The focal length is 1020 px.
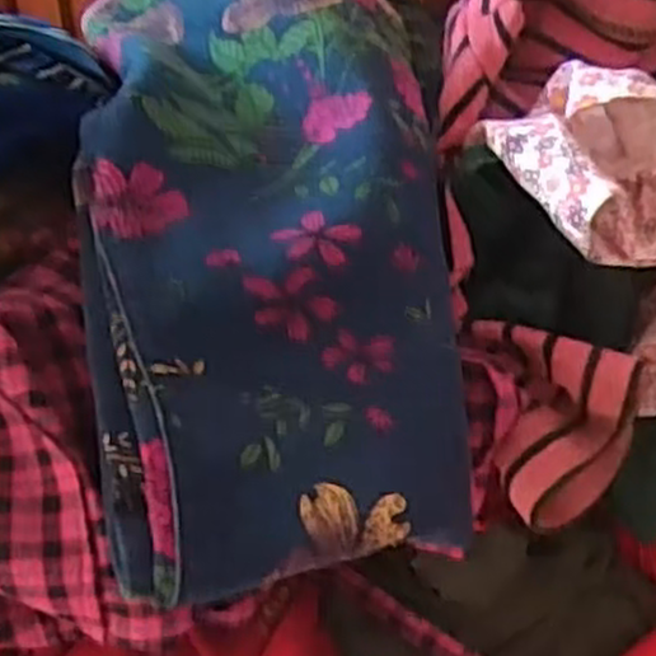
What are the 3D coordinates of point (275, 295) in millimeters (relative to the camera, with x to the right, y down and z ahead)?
(-16, -10, 319)

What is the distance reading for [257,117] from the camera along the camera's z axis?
394mm

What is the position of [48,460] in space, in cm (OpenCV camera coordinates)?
(-8.8, 4.2, 32.1)

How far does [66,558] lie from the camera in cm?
31.2

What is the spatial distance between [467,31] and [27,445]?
23.0 cm

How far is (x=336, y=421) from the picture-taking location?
1.004 feet

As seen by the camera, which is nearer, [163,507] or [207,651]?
[163,507]

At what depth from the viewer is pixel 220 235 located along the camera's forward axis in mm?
330

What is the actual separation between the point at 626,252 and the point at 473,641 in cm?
15.8

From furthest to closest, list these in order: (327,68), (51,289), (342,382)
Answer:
1. (327,68)
2. (51,289)
3. (342,382)

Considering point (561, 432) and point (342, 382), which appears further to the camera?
point (561, 432)

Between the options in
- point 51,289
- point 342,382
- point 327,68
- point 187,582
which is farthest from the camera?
point 327,68

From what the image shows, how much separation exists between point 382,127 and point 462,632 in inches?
7.56

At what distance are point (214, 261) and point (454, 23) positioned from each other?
0.541 feet

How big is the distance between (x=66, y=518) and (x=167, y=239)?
0.09 meters

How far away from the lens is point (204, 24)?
16.96 inches

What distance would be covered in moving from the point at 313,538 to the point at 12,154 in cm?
20.4

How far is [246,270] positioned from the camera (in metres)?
0.32

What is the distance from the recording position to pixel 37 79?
390 millimetres

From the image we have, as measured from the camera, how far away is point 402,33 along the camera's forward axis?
0.43 m

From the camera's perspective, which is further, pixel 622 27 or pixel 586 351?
pixel 622 27

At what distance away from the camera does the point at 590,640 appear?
1.387 feet

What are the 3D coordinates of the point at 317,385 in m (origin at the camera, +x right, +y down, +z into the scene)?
(-0.003, 0.018, 0.314)
